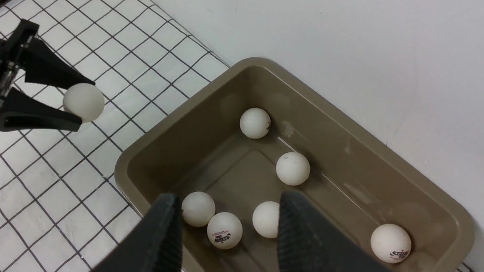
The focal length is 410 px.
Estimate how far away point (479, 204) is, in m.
0.36
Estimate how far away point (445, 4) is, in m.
0.26
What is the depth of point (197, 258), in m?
0.40
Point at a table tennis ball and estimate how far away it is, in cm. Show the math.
Position in the image: (199, 207)
Endpoints: (198, 191), (198, 226)
Size in pixels = 226 − 191 = 35 px
Real size ≈ 4.0 cm
Depth = focal length × real size ÷ size in pixels = 410 × 4.0 ÷ 35 = 46.9 cm
